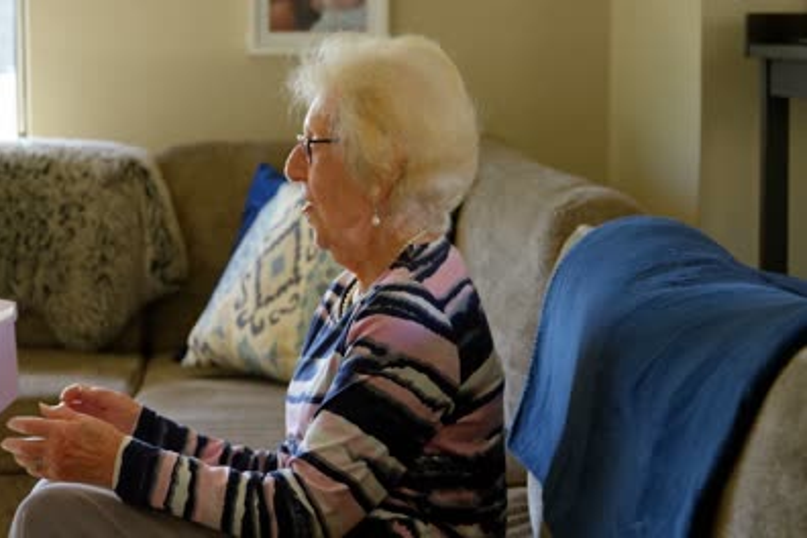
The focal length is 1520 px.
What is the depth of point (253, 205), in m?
3.480
